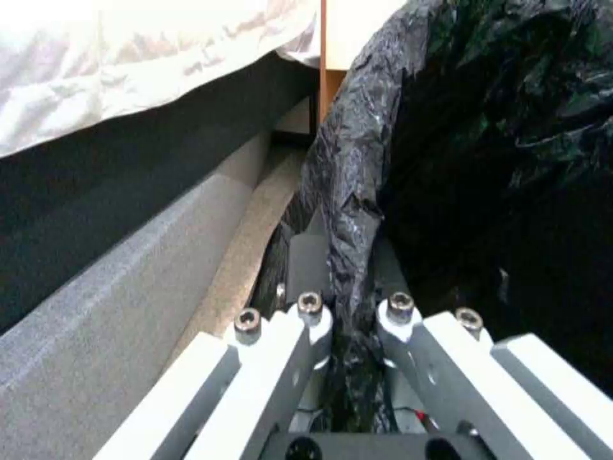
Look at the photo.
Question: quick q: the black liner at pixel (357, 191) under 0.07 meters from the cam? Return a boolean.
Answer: false

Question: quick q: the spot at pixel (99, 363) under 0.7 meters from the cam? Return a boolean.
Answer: true

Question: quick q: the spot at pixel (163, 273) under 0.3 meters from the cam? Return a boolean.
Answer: false

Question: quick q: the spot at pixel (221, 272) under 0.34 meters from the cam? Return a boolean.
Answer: false

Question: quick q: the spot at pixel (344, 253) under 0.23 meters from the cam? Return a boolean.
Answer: true

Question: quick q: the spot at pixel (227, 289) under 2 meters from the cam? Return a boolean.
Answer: true

